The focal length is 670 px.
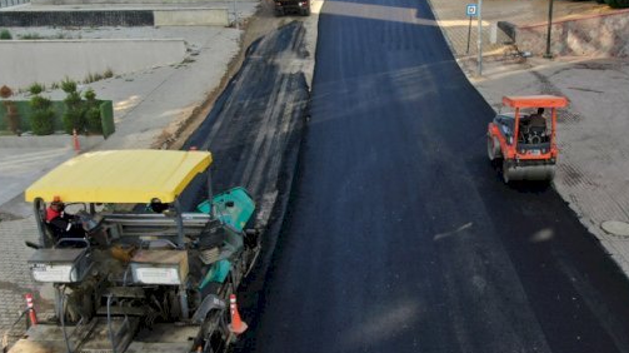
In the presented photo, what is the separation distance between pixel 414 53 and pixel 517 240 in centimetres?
2207

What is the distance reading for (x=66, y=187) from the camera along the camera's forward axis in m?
10.4

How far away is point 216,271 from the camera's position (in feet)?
38.8

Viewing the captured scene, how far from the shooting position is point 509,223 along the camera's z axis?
1604cm

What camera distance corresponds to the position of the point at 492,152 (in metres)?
19.8

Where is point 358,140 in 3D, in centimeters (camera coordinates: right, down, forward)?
(149, -121, 2275)

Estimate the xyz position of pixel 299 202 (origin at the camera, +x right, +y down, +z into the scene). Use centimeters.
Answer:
(-39, 68, 1802)

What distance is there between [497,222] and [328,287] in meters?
5.04

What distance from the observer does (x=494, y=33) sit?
3542 centimetres

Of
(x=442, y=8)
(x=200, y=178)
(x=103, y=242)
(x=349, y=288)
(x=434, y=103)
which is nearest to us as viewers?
(x=103, y=242)

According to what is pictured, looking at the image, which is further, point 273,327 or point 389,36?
point 389,36

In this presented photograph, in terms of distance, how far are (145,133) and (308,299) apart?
13.0 metres

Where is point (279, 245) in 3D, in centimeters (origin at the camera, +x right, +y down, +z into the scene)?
(-79, 158, 1549)

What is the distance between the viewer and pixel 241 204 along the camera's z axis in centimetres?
1555

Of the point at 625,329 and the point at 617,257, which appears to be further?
the point at 617,257

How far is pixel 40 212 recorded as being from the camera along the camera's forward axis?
10.5m

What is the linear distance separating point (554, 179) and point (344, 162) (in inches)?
249

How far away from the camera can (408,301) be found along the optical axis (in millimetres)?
12836

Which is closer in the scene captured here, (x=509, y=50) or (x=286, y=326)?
(x=286, y=326)

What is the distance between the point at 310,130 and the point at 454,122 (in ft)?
17.5

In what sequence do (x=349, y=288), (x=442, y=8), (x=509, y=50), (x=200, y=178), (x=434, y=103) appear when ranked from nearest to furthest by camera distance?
(x=349, y=288) < (x=200, y=178) < (x=434, y=103) < (x=509, y=50) < (x=442, y=8)

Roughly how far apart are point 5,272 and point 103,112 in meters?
9.62

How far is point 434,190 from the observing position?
18202 mm
